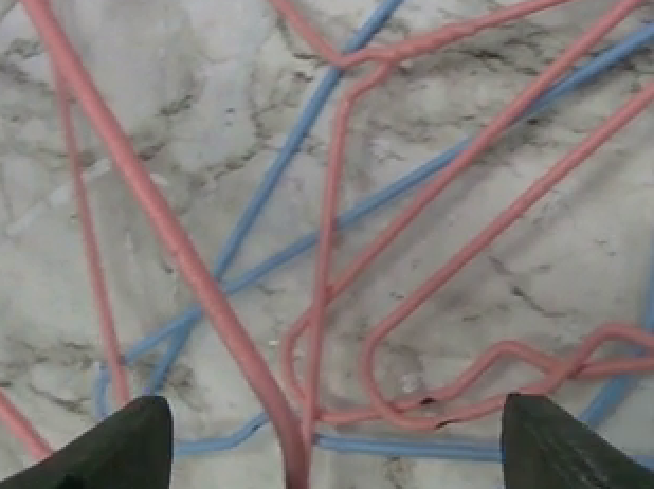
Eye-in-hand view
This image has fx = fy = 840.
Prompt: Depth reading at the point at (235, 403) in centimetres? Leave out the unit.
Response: 28.9

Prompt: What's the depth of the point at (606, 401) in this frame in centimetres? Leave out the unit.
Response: 22.4

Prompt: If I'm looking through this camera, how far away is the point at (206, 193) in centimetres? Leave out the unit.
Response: 30.0

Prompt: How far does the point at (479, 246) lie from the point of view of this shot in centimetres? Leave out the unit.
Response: 23.5

